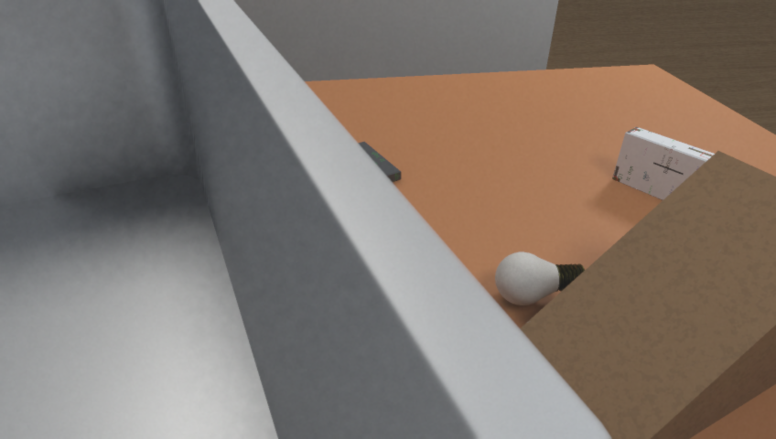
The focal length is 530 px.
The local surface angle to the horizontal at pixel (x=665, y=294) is 33°.
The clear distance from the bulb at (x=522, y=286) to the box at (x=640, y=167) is 12.2 cm.
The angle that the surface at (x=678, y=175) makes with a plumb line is 0°.
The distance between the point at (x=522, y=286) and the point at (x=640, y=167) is 16.1 cm.
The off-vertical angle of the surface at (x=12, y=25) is 0°.
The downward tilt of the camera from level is 35°.
